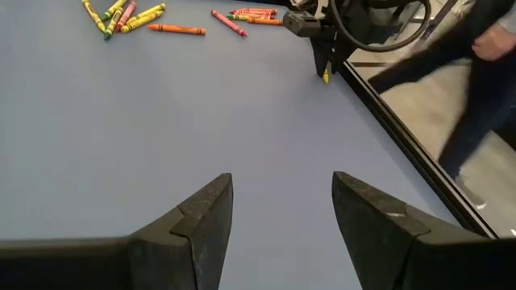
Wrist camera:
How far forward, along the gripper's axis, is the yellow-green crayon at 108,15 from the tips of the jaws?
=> 34.8 cm
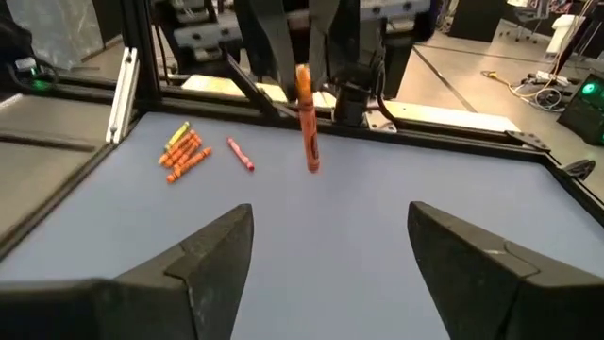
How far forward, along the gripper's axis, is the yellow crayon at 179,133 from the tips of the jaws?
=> 36.9 cm
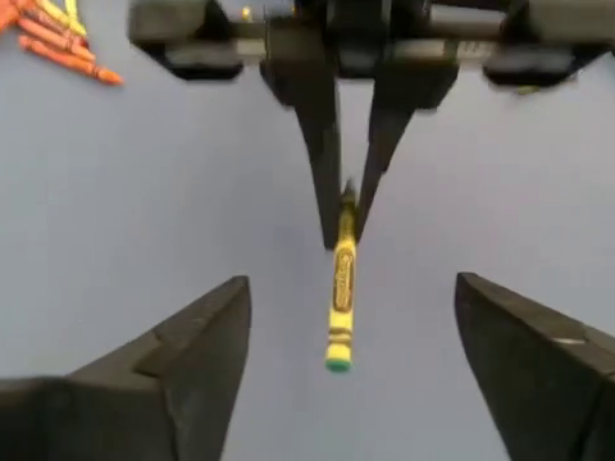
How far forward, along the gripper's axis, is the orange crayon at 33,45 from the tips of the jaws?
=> 25.9 cm
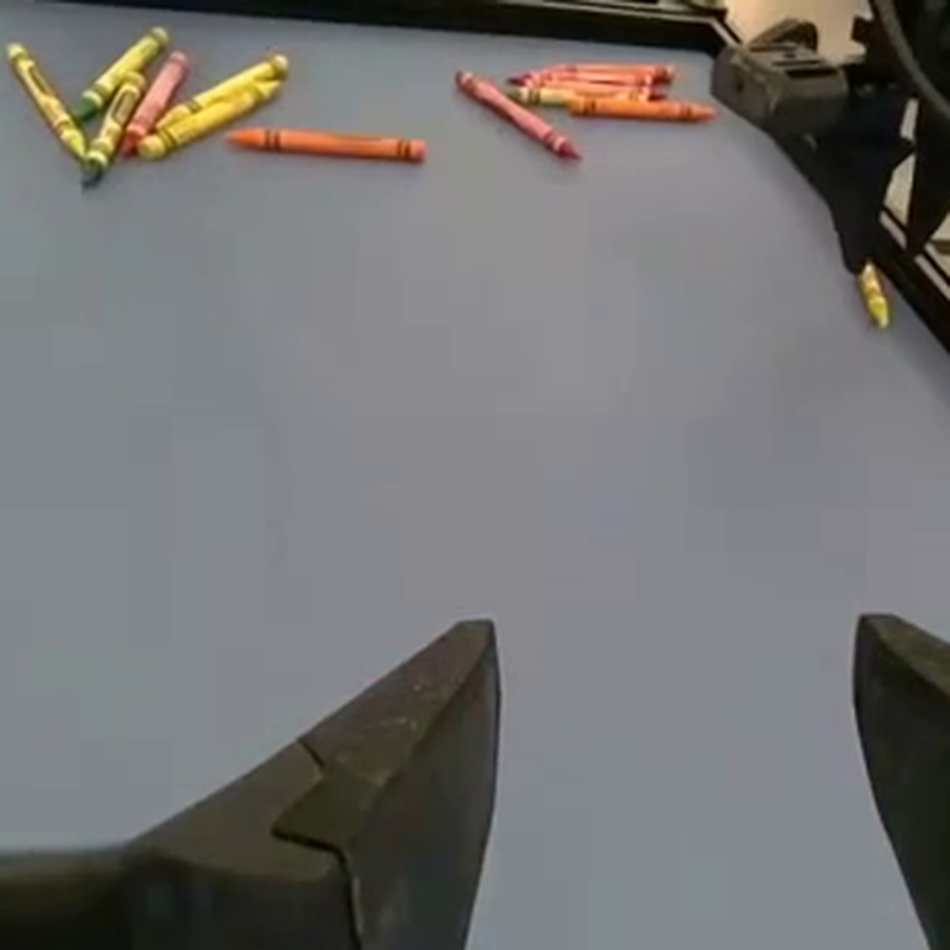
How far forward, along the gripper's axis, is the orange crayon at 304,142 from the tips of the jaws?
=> 37.6 cm
